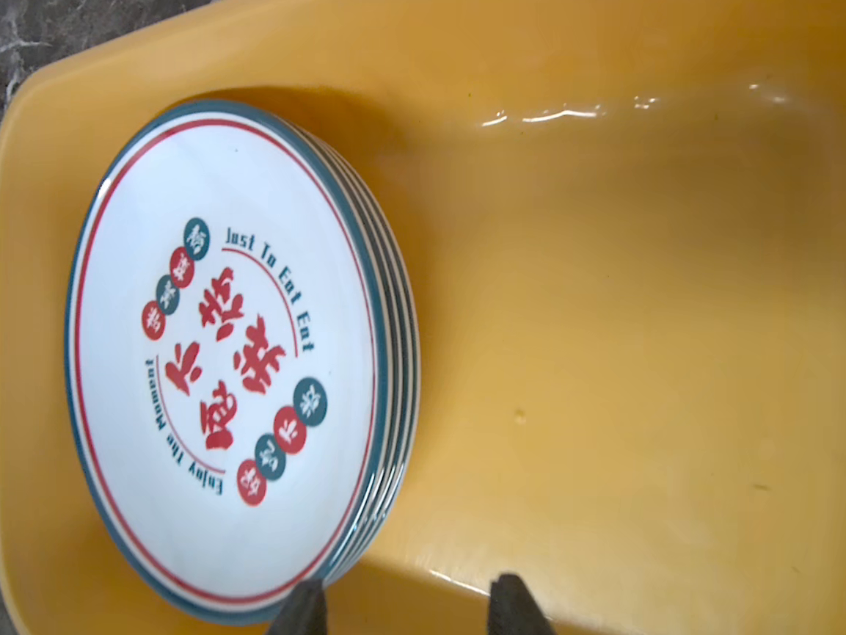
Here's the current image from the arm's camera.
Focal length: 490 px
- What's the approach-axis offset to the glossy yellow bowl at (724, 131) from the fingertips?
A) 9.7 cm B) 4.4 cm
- A) 9.7 cm
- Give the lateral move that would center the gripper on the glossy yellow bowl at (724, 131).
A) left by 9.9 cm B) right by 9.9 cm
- B) right by 9.9 cm
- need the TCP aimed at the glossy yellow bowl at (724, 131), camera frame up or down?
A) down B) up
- B) up
